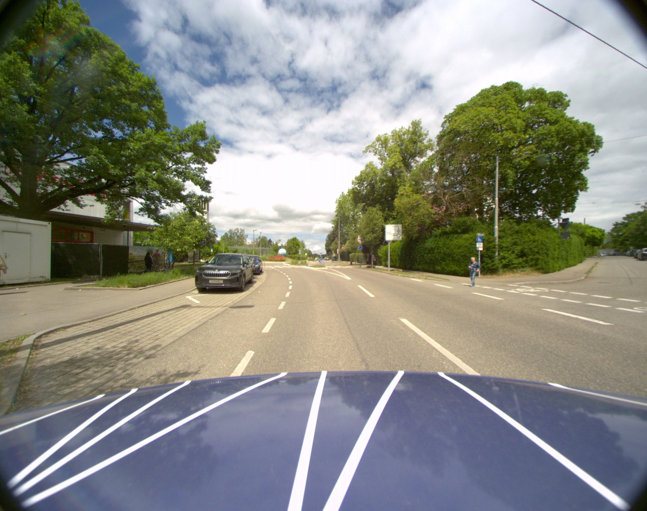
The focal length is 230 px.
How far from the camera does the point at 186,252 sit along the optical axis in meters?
13.5

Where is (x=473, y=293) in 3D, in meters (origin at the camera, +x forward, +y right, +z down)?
(10.25, 6.73, 1.61)

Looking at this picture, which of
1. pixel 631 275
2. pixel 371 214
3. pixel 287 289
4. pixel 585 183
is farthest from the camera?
pixel 371 214

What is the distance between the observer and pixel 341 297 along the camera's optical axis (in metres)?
8.92

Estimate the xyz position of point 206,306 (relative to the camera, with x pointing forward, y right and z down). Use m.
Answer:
(7.60, -3.96, 1.60)

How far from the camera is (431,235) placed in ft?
72.9

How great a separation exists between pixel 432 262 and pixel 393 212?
16989mm

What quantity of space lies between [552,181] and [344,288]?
19.4 meters

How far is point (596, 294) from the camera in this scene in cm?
964

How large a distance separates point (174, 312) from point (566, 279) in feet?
65.7

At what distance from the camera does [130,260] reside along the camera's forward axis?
15.0 metres

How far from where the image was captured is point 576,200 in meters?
17.5

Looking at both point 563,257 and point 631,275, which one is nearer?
point 631,275

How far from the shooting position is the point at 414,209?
21.1 metres

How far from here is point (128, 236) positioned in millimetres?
30215

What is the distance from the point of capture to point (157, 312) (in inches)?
263

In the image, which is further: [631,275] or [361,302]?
[631,275]

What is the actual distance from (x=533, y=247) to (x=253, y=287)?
18.8 m

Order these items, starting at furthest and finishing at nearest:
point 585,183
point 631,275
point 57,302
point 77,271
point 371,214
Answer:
point 371,214 > point 585,183 > point 631,275 > point 77,271 > point 57,302

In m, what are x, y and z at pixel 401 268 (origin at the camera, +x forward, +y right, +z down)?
(27.41, 9.29, 1.28)

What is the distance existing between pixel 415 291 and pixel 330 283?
461cm

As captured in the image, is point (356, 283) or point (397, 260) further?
point (397, 260)

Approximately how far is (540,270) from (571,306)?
11.0 m
